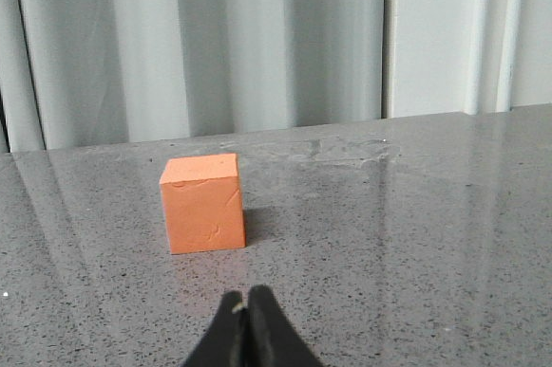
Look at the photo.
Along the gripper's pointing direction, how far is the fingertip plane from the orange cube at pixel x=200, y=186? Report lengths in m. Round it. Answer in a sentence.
Looking down the gripper's axis, the fingertips are behind the orange cube at pixel x=200, y=186 by 0.24m.
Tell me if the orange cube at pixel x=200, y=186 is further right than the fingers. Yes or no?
no
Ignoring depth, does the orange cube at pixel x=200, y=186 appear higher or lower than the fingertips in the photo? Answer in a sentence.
The orange cube at pixel x=200, y=186 is higher in the photo.
